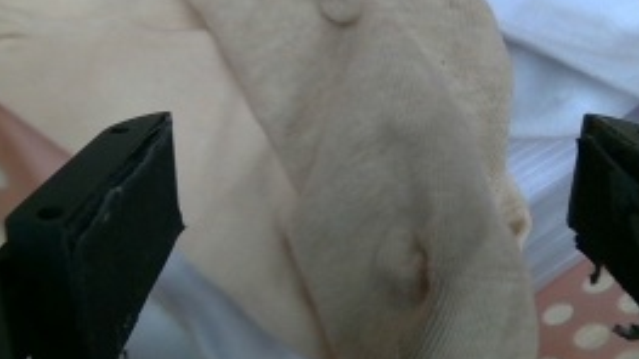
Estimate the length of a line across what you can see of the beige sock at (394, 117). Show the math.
Physical size: about 6.5 cm
Edge pixels: (284, 162), (507, 72)
Size in pixels = sqrt((507 - 284)^2 + (162 - 72)^2) = 240 px
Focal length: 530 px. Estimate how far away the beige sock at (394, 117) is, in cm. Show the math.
Distance from the camera = focal length * physical size / size in pixels = 530 * 6.5 / 240 = 14.4 cm
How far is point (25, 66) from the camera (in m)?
0.15
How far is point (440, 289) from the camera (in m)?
0.11
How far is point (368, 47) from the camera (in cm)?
13.4
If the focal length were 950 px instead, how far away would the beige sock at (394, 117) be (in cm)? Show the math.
Distance from the camera = focal length * physical size / size in pixels = 950 * 6.5 / 240 = 25.7 cm
